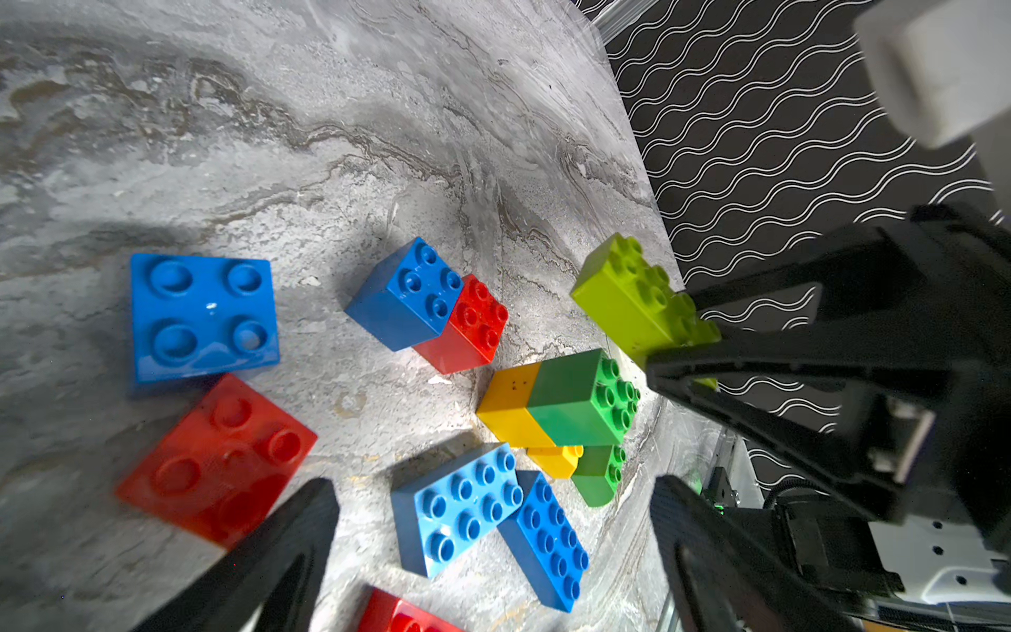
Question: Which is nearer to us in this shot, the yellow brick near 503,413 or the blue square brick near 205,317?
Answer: the blue square brick

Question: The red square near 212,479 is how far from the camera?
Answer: 8.9 cm

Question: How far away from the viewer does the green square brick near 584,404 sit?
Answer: 16.3 cm

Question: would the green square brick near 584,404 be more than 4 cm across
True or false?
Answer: true

